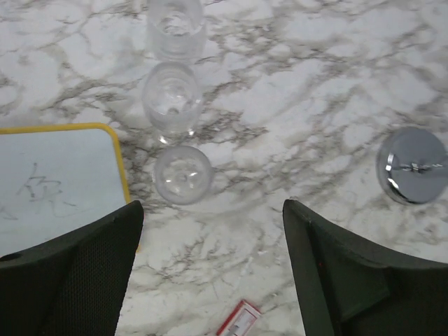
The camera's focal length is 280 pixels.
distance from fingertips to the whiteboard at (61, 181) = 258 millimeters
